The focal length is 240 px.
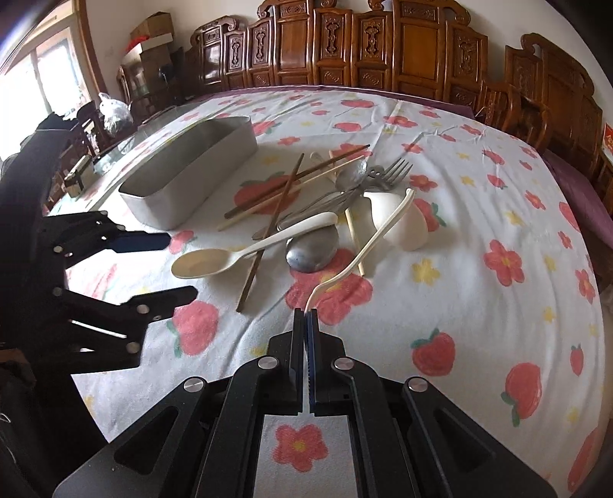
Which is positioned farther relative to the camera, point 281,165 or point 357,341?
point 281,165

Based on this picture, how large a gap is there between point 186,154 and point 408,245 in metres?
0.36

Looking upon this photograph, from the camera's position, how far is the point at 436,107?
2.396ft

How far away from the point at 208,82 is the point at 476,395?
2082 millimetres

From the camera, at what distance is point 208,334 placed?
0.548 ft

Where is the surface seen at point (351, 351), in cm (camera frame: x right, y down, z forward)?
(3.1, 6.3, 15.0)

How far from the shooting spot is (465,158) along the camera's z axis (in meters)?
0.29

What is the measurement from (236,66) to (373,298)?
1.74 metres

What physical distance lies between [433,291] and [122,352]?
21.5cm

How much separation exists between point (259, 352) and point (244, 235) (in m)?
0.12

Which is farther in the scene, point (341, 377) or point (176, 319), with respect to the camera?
point (176, 319)

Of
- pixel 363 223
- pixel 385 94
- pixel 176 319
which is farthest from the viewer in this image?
pixel 385 94

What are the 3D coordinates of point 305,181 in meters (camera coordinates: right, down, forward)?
(0.000, -0.090, 0.266)

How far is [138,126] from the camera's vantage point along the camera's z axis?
121.6 cm

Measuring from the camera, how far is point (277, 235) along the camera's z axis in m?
0.20

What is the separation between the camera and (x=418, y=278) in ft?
0.58

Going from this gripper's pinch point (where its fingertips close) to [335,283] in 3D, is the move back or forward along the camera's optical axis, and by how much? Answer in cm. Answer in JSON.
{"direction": "forward", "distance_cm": 5.2}

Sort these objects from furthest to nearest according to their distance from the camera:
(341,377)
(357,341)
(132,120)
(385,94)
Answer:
(132,120), (385,94), (357,341), (341,377)

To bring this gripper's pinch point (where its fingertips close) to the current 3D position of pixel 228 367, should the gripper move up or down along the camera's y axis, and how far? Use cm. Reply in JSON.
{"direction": "down", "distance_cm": 4.2}

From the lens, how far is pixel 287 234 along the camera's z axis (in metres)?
0.20

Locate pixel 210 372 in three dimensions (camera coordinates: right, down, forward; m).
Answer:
(-0.069, 0.084, 0.148)

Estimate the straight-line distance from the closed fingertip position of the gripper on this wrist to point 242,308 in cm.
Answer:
7.1

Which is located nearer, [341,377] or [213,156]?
[341,377]

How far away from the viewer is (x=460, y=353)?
13.5 cm

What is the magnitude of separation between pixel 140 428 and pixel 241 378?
39 mm

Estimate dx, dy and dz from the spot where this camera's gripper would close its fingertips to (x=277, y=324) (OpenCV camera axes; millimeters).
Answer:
(-21, 12, 39)

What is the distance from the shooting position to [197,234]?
0.24 m
